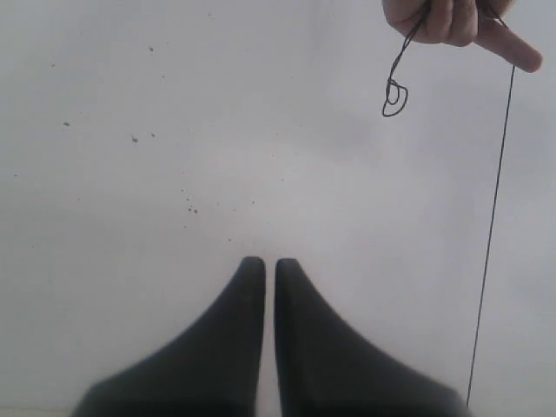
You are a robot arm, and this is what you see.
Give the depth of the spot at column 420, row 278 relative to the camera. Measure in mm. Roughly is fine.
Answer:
728 mm
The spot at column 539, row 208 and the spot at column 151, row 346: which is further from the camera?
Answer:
The spot at column 539, row 208
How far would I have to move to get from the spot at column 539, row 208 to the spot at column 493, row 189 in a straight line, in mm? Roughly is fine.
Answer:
107 mm
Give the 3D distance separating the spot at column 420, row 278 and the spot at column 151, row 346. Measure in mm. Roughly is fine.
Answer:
444 mm
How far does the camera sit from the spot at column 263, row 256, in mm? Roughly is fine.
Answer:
648 mm
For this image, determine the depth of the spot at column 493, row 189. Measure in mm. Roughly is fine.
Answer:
731 mm
